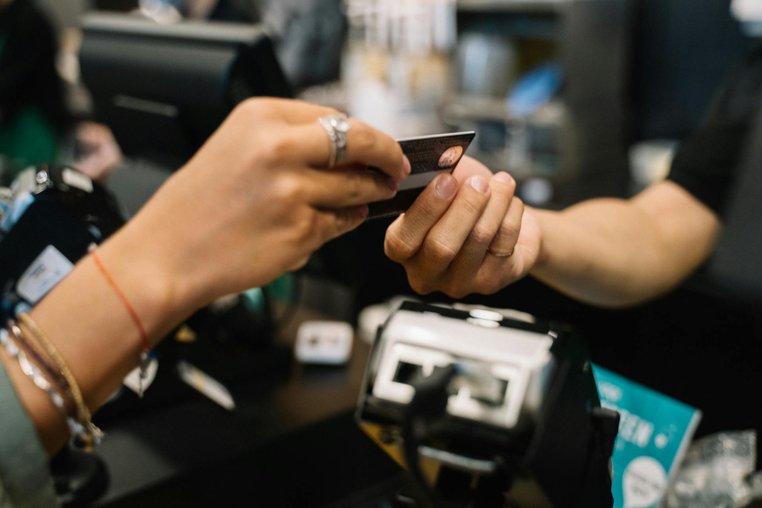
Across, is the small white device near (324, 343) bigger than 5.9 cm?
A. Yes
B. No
B. No
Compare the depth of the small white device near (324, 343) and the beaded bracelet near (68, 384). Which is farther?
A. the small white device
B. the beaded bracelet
A. the small white device
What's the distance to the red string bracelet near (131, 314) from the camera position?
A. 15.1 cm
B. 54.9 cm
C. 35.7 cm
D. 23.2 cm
C. 35.7 cm
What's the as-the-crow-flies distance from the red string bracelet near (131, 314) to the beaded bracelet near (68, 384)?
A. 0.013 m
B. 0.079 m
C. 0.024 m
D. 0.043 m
D. 0.043 m
